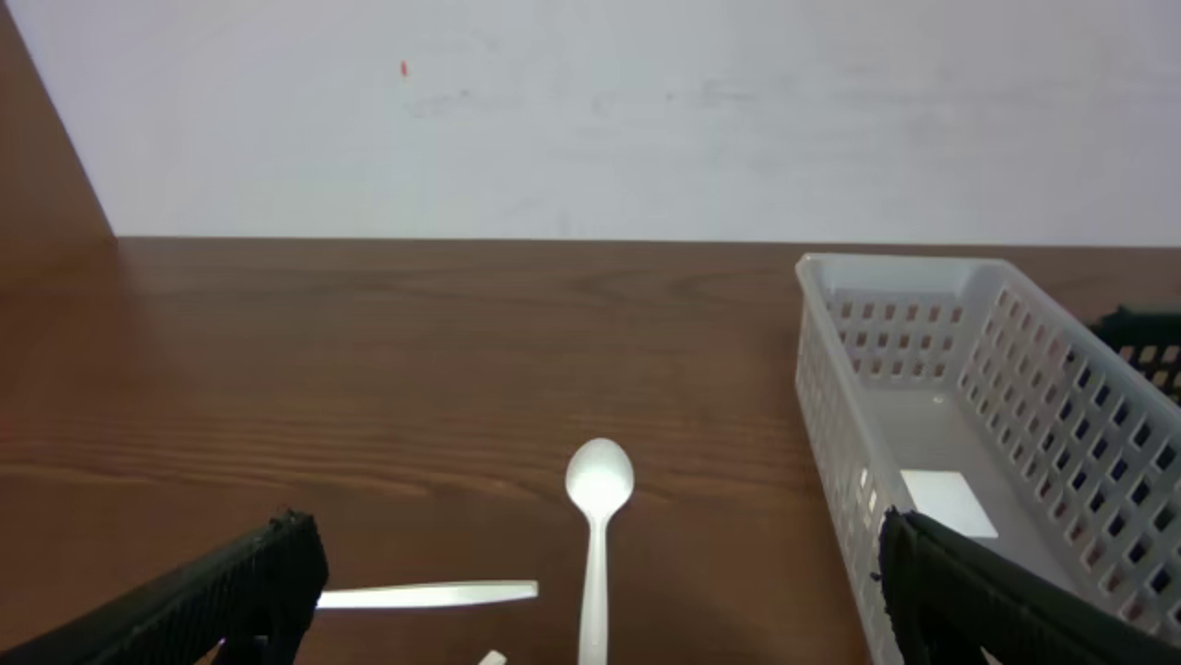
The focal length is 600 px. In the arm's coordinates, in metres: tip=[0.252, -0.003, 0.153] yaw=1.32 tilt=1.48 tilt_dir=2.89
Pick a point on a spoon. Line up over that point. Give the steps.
Spoon: pixel (600, 479)
Spot straight below the gripper: below the picture
Error right in the picture ≈ 0.004 m
Error up in the picture ≈ 0.167 m
Picture right, in the arm's axes = (cos(yaw), sin(yaw)) = (cos(1.32), sin(1.32)) = (0.248, 0.969)
Picture up, in the arm's axes = (-sin(yaw), cos(yaw)) = (-0.969, 0.248)
Move = error right × picture right + error up × picture up = 0.004 × (0.248, 0.969) + 0.167 × (-0.969, 0.248) = (-0.161, 0.045) m
Goal = tip + move = (0.252, -0.003) + (-0.161, 0.045) = (0.091, 0.042) m
Distance to move = √((-0.161)² + 0.045²) = 0.167 m
Already lined up (within 0.02 m)? 0.167 ≥ 0.02, so no
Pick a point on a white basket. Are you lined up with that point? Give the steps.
White basket: pixel (956, 379)
Spot straight below the gripper: below the picture
Error right in the picture ≈ 0.234 m
Error up in the picture ≈ 0.250 m
Picture right, in the arm's axes = (cos(yaw), sin(yaw)) = (cos(1.32), sin(1.32)) = (0.248, 0.969)
Picture up, in the arm's axes = (-sin(yaw), cos(yaw)) = (-0.969, 0.248)
Move = error right × picture right + error up × picture up = 0.234 × (0.248, 0.969) + 0.250 × (-0.969, 0.248) = (-0.184, 0.289) m
Goal = tip + move = (0.252, -0.003) + (-0.184, 0.289) = (0.068, 0.286) m
Distance to move = √((-0.184)² + 0.289²) = 0.343 m
Lined up (within 0.02 m)? 0.343 ≥ 0.02, so no
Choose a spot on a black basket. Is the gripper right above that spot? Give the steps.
Black basket: pixel (1137, 331)
Spot straight below the gripper: below the picture
Error right in the picture ≈ 0.284 m
Error up in the picture ≈ 0.202 m
Picture right, in the arm's axes = (cos(yaw), sin(yaw)) = (cos(1.32), sin(1.32)) = (0.248, 0.969)
Picture up, in the arm's axes = (-sin(yaw), cos(yaw)) = (-0.969, 0.248)
Move = error right × picture right + error up × picture up = 0.284 × (0.248, 0.969) + 0.202 × (-0.969, 0.248) = (-0.125, 0.325) m
Goal = tip + move = (0.252, -0.003) + (-0.125, 0.325) = (0.127, 0.322) m
Distance to move = √((-0.125)² + 0.325²) = 0.348 m
Lined up (within 0.02 m)? 0.348 ≥ 0.02, so no
